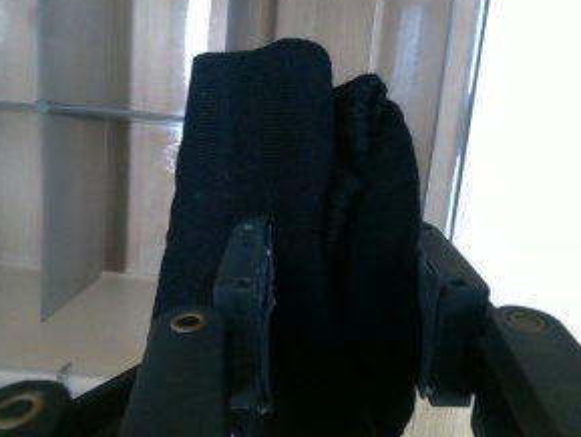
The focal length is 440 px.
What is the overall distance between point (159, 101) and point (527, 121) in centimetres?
16.3

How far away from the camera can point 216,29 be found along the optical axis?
0.19m

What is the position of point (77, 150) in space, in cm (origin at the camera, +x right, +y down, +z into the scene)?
(-8.1, -2.6, 16.4)

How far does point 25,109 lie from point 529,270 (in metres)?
0.24

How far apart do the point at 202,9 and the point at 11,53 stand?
8.5 centimetres

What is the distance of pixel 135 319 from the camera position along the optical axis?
163mm

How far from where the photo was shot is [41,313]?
5.96 inches

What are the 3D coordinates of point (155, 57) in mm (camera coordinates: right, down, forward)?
(-58, -69, 189)

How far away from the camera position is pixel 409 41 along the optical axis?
18.5 cm

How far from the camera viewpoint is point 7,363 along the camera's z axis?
125 mm

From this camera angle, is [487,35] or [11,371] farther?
[487,35]

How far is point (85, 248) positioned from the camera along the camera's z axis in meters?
0.18

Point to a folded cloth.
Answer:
[304,236]

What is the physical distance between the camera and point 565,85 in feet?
0.63

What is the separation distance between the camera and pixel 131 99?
191 millimetres

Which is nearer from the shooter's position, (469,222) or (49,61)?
(49,61)

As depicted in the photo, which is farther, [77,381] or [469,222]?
[469,222]

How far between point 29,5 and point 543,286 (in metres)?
0.26
